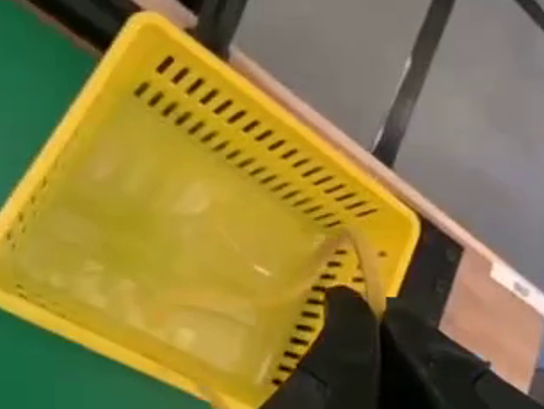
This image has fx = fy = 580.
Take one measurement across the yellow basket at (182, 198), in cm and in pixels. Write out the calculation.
Actual size ≈ 11.1 cm
Edges: (123, 361), (290, 114)
Apparent size = √((290 − 123)² + (361 − 114)²) = 298 px
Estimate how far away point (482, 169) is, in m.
1.620
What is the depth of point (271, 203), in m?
0.282
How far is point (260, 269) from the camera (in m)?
0.278
